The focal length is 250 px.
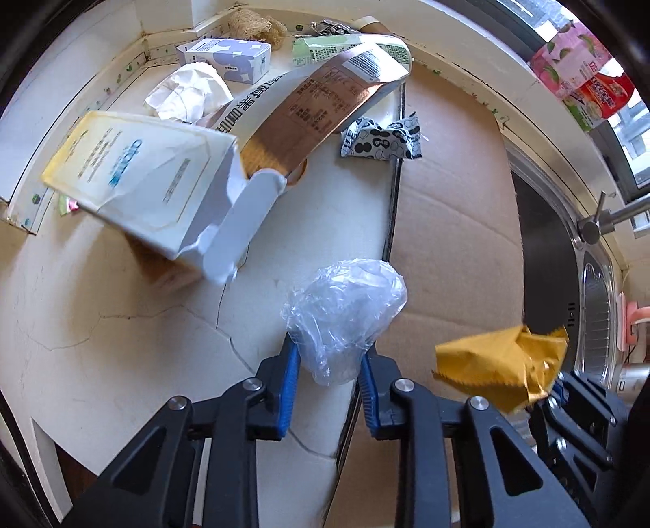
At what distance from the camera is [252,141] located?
12.0 centimetres

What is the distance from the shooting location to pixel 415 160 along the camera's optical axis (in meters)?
0.189

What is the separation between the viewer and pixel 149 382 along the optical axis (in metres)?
0.124

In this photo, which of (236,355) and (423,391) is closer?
(423,391)

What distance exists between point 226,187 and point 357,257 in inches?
4.23

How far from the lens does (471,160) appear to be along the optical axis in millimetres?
210

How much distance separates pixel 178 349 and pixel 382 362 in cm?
12.2

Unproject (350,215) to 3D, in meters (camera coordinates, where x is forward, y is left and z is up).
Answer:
(0.175, -0.019, 0.043)

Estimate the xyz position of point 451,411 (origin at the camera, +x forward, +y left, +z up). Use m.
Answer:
(0.067, -0.043, -0.045)

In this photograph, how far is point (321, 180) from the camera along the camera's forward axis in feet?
0.580

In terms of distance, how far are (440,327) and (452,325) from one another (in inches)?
0.47

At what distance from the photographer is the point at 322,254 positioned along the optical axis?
0.165 metres

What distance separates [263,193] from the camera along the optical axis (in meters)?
0.087

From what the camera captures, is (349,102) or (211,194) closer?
(211,194)

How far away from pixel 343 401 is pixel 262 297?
0.085m

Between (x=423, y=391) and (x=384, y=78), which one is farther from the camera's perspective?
(x=384, y=78)

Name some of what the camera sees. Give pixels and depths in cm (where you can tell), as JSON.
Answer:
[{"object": "black-and-white wrapper", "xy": [382, 138], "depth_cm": 17.2}, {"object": "cream counter", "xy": [102, 325]}, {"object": "crumpled clear plastic bag", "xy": [345, 309]}, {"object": "small lavender box", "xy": [228, 59]}, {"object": "long curled brown-and-white package", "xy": [301, 106], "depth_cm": 11.0}, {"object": "torn-open yellow-and-white carton", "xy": [134, 179], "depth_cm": 7.2}]

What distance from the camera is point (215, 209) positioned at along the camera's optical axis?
7.9 cm
